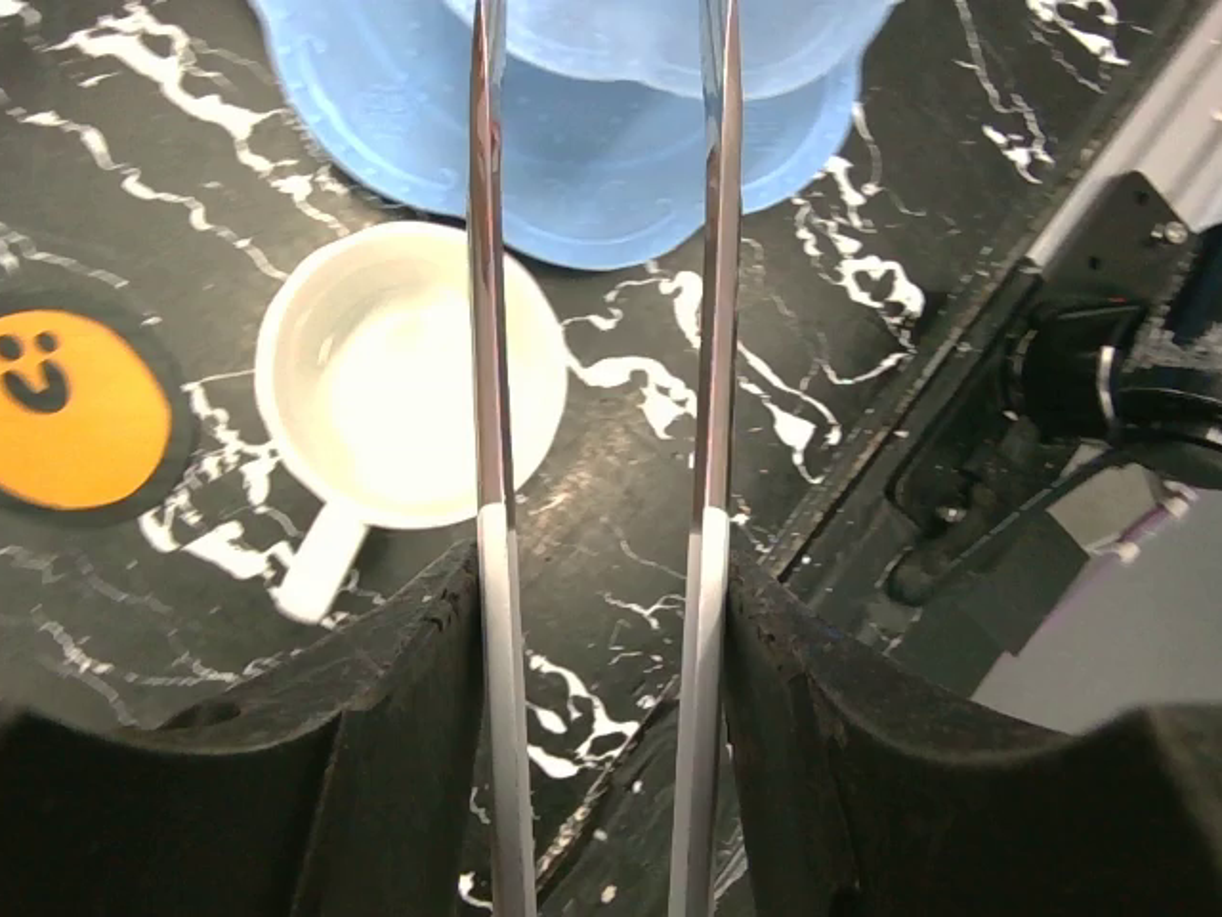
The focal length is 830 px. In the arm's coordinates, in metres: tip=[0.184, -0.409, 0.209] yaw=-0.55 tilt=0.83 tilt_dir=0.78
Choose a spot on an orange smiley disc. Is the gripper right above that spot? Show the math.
Orange smiley disc: pixel (50, 405)
Where the gripper would land: (487, 475)
Offset right in the picture ≈ -0.155 m
Offset up in the picture ≈ 0.028 m
Picture right, in the arm's axes = (cos(yaw), sin(yaw)) = (cos(-0.55), sin(-0.55)) = (0.853, -0.523)
Picture up, in the arm's axes = (-sin(yaw), cos(yaw)) = (0.523, 0.853)
Move = offset right × picture right + offset up × picture up = -0.155 × (0.853, -0.523) + 0.028 × (0.523, 0.853) = (-0.118, 0.105) m
Target = tip + move = (0.184, -0.409) + (-0.118, 0.105) = (0.066, -0.304) m
Length of the move = √((-0.118)² + 0.105²) = 0.158 m
Lined up (within 0.02 m)? 0.158 ≥ 0.02, so no
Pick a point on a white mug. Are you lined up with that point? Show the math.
White mug: pixel (396, 373)
Where the gripper would land: (487, 475)
Offset right in the picture ≈ -0.035 m
Offset up in the picture ≈ 0.040 m
Picture right, in the arm's axes = (cos(yaw), sin(yaw)) = (cos(-0.55), sin(-0.55)) = (0.853, -0.523)
Picture up, in the arm's axes = (-sin(yaw), cos(yaw)) = (0.523, 0.853)
Move = offset right × picture right + offset up × picture up = -0.035 × (0.853, -0.523) + 0.040 × (0.523, 0.853) = (-0.009, 0.052) m
Target = tip + move = (0.184, -0.409) + (-0.009, 0.052) = (0.175, -0.357) m
Length of the move = √((-0.009)² + 0.052²) = 0.053 m
Lined up (within 0.02 m)? 0.053 ≥ 0.02, so no
